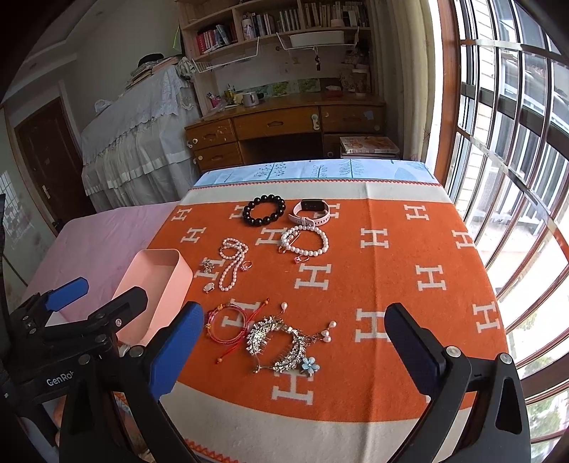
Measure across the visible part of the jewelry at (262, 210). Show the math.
Physical size ≈ 8.8 cm
Edges: (243, 217), (285, 202)
Size in pixels = √((285 − 243)² + (217 − 202)²) = 45 px
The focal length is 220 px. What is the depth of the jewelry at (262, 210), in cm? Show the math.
Depth = focal length × physical size ÷ size in pixels = 220 × 8.8 ÷ 45 = 43.0 cm
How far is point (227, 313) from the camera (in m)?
0.286
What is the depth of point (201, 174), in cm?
144.6
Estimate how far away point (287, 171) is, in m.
0.547
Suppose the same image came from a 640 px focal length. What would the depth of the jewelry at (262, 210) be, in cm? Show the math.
Depth = focal length × physical size ÷ size in pixels = 640 × 8.8 ÷ 45 = 125.2 cm
